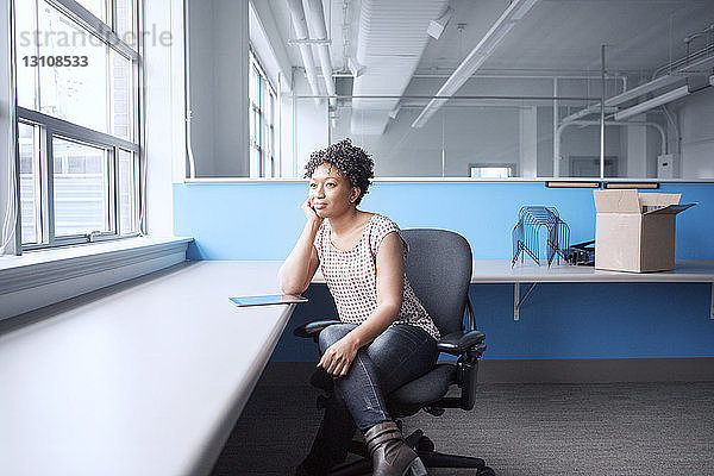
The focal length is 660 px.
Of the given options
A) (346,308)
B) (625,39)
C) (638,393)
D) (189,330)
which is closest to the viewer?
(189,330)

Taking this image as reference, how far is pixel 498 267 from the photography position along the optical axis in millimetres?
2809

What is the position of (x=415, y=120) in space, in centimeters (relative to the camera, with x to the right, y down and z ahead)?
(56, -112, 626)

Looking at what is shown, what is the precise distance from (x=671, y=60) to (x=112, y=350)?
8.18 meters

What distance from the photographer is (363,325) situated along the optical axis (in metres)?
1.76

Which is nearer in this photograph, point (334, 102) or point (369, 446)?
point (369, 446)

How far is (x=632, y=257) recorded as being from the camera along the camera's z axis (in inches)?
103

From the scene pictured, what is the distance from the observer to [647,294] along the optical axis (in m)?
3.24

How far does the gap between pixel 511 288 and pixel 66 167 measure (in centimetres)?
205

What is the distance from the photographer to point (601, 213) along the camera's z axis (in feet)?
8.97

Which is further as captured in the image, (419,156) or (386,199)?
(419,156)

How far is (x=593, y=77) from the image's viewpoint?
24.7 feet

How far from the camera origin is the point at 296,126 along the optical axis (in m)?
5.96

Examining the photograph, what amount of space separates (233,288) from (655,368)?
7.37 feet

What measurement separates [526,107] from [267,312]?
18.6 feet

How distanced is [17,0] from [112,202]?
108 centimetres

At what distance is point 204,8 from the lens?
352 cm

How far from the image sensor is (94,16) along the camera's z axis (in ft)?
8.64

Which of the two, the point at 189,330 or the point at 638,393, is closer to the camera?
the point at 189,330

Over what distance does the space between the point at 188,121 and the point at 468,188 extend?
1375 mm

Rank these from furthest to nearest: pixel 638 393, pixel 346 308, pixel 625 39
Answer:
pixel 625 39 > pixel 638 393 > pixel 346 308

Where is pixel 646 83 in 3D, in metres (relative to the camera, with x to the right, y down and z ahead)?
(3.37, -1.79, 7.62)

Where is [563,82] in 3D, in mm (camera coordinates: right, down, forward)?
(2303, -1732, 7316)
